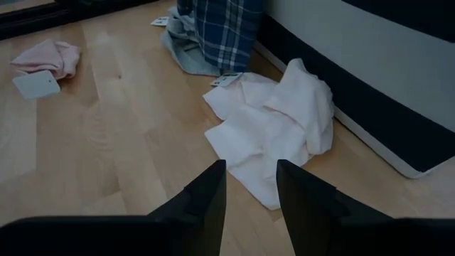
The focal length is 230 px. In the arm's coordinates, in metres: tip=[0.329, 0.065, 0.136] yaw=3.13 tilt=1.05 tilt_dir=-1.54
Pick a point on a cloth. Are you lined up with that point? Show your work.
Cloth: at (277, 126)
Spot straight below the gripper: (251, 243)
Error right in the picture: about 0.033 m
Error up in the picture: about 0.101 m
Picture right, in the arm's axes = (cos(yaw), sin(yaw)) = (cos(3.13), sin(3.13)) = (-1.000, 0.012)
Picture up, in the arm's axes = (-sin(yaw), cos(yaw)) = (-0.012, -1.000)
Move = error right * picture right + error up * picture up = 0.033 * (-1.000, 0.012) + 0.101 * (-0.012, -1.000) = (-0.034, -0.101) m
Goal = tip + move = (0.329, 0.065) + (-0.034, -0.101) = (0.295, -0.036) m
Length of the move = sqrt((-0.034)^2 + (-0.101)^2) = 0.107 m
Lined up (within 0.02 m)? 0.107 >= 0.02, so no
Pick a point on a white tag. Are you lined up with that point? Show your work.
White tag: at (37, 84)
Spot straight below the gripper: (251, 243)
Error right in the picture: about -0.308 m
Error up in the picture: about 0.214 m
Picture right, in the arm's axes = (cos(yaw), sin(yaw)) = (cos(3.13), sin(3.13)) = (-1.000, 0.012)
Picture up, in the arm's axes = (-sin(yaw), cos(yaw)) = (-0.012, -1.000)
Move = error right * picture right + error up * picture up = -0.308 * (-1.000, 0.012) + 0.214 * (-0.012, -1.000) = (0.305, -0.218) m
Goal = tip + move = (0.329, 0.065) + (0.305, -0.218) = (0.634, -0.153) m
Length of the move = sqrt(0.305^2 + (-0.218)^2) = 0.375 m
Lined up (within 0.02 m)? 0.375 >= 0.02, so no
